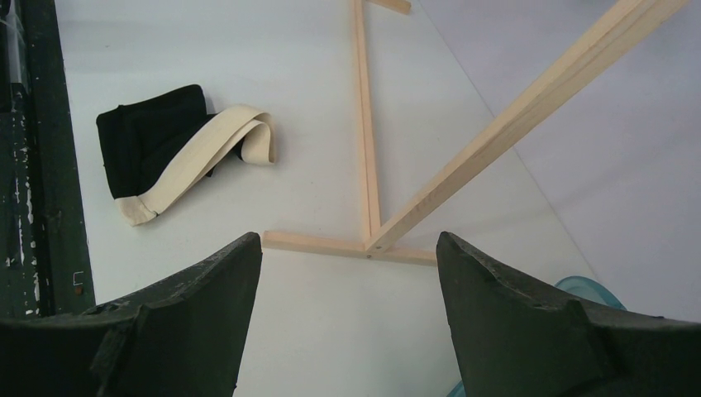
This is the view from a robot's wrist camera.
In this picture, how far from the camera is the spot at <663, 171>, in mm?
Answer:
514
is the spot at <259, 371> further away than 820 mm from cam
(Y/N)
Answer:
N
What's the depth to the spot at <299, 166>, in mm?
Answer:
500
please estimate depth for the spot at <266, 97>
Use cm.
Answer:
53.8
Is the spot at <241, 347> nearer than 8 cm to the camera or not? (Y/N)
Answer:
N
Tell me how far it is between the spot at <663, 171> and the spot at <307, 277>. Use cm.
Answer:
53.1
